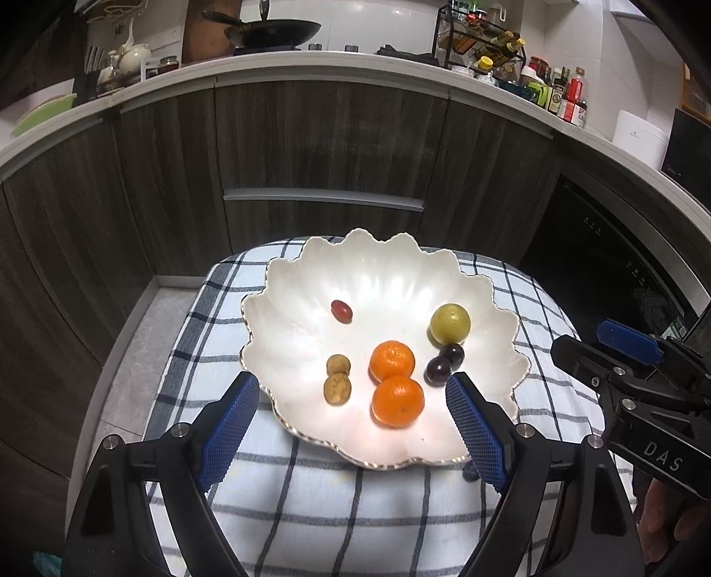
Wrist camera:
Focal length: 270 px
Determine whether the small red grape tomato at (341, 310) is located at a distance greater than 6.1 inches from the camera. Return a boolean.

true

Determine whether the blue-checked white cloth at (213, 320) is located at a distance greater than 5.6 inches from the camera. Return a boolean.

true

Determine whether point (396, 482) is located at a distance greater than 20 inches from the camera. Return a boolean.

false

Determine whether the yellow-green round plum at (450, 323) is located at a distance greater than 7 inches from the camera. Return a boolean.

true

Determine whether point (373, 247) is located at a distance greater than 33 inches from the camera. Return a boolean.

false

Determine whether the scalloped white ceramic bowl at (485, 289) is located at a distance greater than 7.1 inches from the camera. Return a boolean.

true

